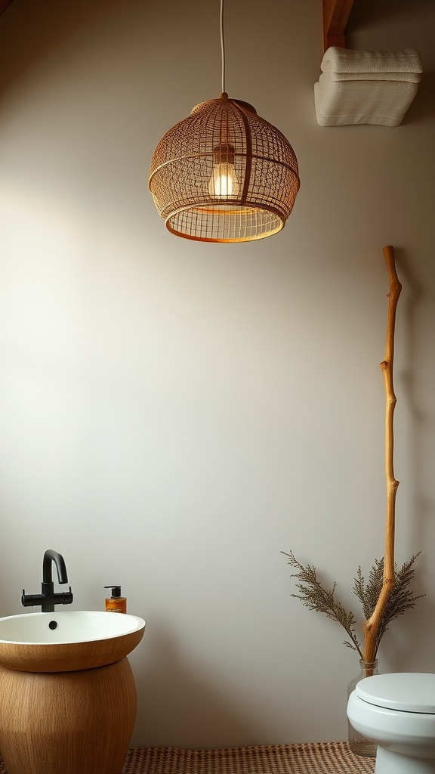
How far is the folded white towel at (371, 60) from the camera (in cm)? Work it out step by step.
Endpoints: (322, 60), (421, 63)
Physical span ≈ 33.9 cm
Span in the image = √((421 − 322)² + (63 − 60)²) = 99 px
Focal length ≈ 680 px
Distance = focal length × physical span / span in the image = 680 × 33.9 / 99 = 232.8 cm
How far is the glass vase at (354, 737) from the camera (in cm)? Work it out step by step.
Endpoints: (362, 660), (361, 756)
Physical span ≈ 31.8 cm
Span in the image = √((362 − 361)² + (756 − 660)²) = 96 px
Distance = focal length × physical span / span in the image = 680 × 31.8 / 96 = 225.2 cm
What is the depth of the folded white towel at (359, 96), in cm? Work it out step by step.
Endpoints: (314, 86), (414, 98)
Physical span ≈ 36.7 cm
Span in the image = √((414 − 314)² + (98 − 86)²) = 101 px
Distance = focal length × physical span / span in the image = 680 × 36.7 / 101 = 247.1 cm
